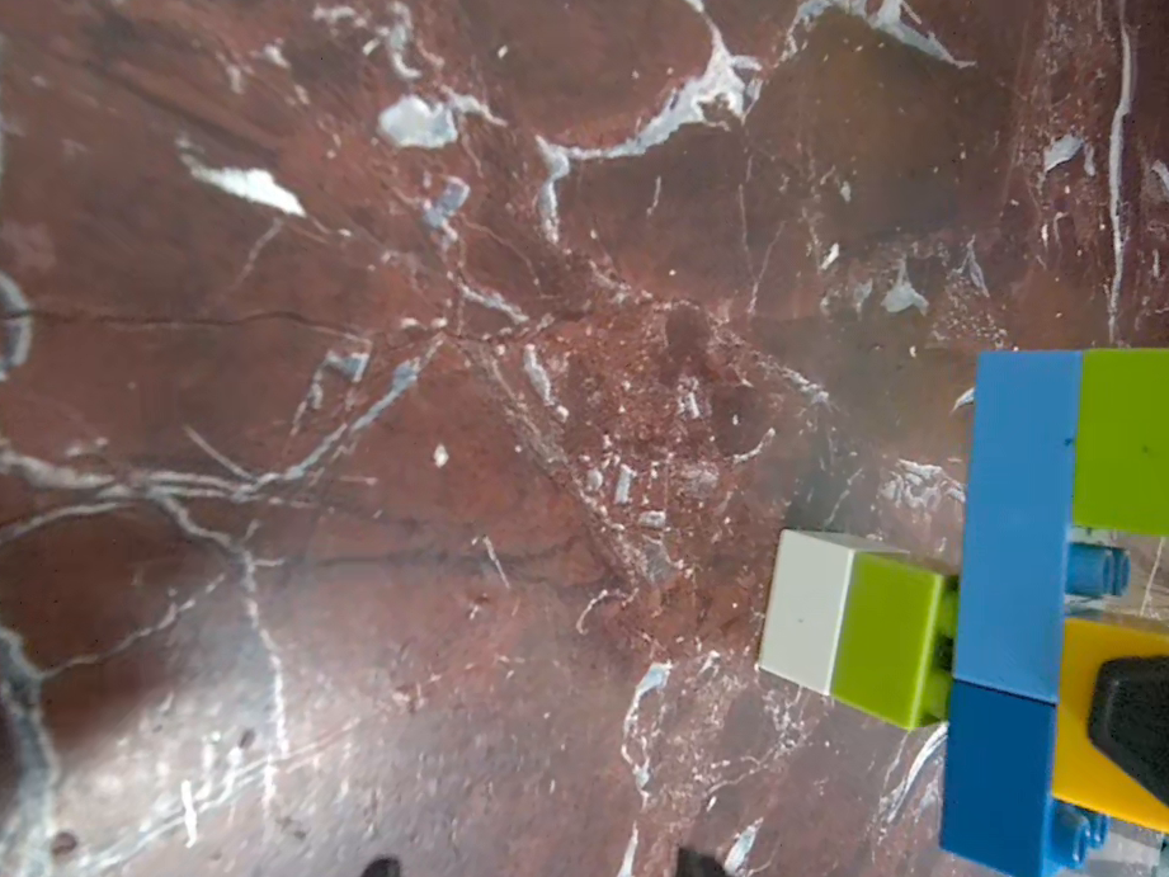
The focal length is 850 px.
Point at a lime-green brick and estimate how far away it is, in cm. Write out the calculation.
Position in the image: (1139, 435)
Endpoints: (1132, 531), (1145, 349)
Span in the image = √((1145 - 1132)² + (531 - 349)²) = 182 px
Physical span ≈ 3.2 cm
Distance = focal length · physical span / span in the image = 850 · 3.2 / 182 = 14.9 cm
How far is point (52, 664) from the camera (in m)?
0.103
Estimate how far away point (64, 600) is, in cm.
10.2
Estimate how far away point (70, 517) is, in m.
0.102
